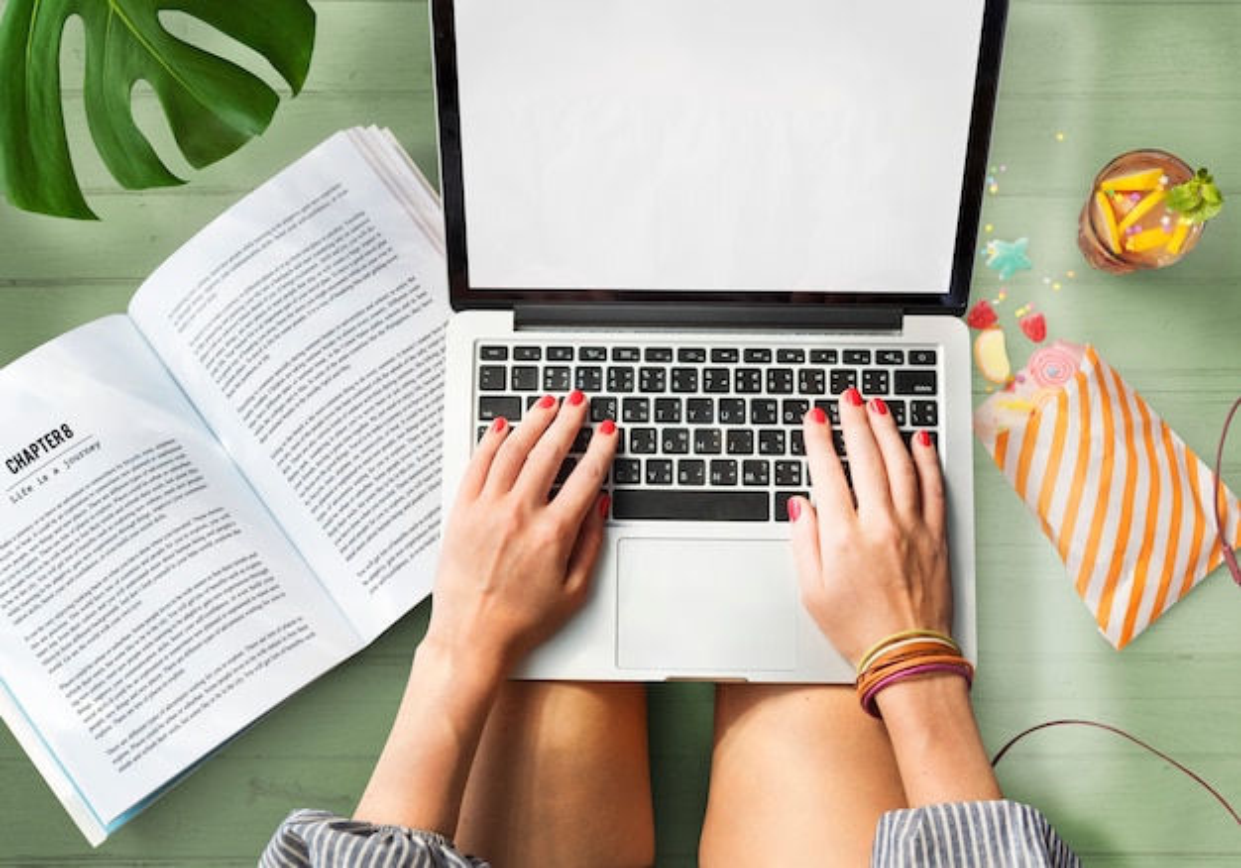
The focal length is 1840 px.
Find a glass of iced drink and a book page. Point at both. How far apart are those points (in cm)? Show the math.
Glass of iced drink: at (1144, 213), depth ≈ 113.1 cm
Book page: at (322, 363), depth ≈ 113.6 cm
Difference across the image ≈ 51.4 cm
Depth difference = 113.6 − 113.1 = 0.5 cm
Distance = √(difference across the image² + depth difference²) = √(51.4² + 0.5²) = 51.4 cm
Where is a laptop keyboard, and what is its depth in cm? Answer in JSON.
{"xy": [706, 415], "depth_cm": 107.2}
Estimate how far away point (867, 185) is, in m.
1.061
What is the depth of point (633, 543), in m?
1.068
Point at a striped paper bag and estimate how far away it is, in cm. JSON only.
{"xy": [1109, 484], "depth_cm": 113.8}
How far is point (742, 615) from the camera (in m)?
1.066
